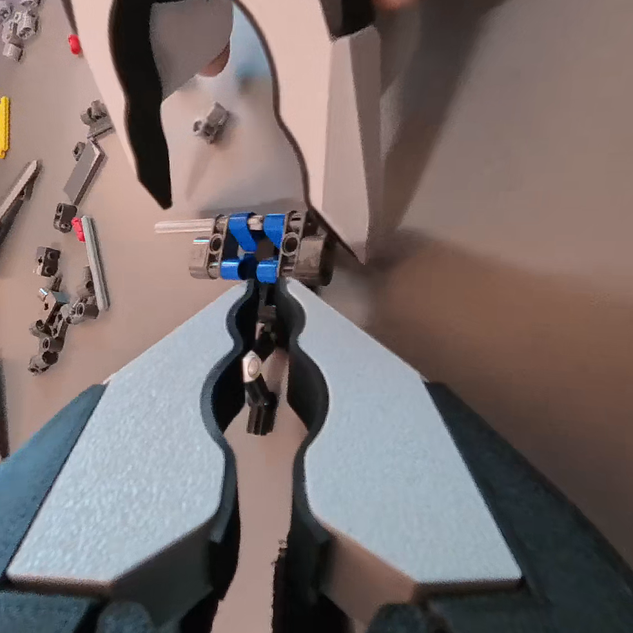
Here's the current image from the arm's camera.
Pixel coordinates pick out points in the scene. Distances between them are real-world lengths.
Between pixel (581, 471) and pixel (519, 165), how far is it? -> About 81 mm
the assembly at pixel (254, 249) further from lens than pixel (98, 477) -> Yes
Relative to the camera, is pixel (581, 471) farther off than pixel (519, 165)? -> No
Please compute the straight-line distance between the assembly at pixel (254, 249) and pixel (516, 135). -> About 82 mm
